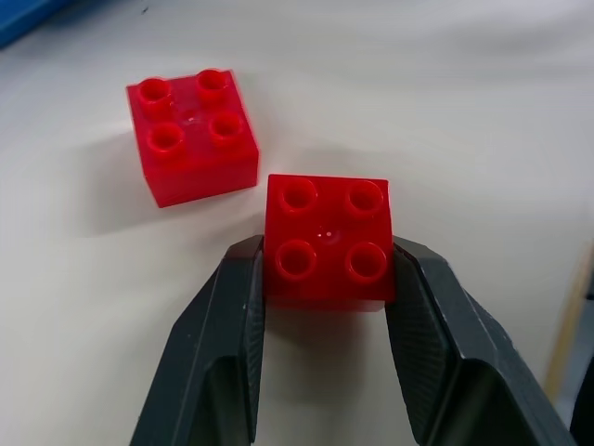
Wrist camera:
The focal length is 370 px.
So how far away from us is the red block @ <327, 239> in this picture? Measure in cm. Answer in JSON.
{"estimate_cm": 9.4}
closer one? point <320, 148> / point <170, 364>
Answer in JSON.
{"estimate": "point <170, 364>"}
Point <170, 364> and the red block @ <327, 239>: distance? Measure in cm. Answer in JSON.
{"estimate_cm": 4.8}
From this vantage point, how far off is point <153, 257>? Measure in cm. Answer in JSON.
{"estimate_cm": 11.5}
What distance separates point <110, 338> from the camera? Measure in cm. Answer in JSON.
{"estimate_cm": 10.3}
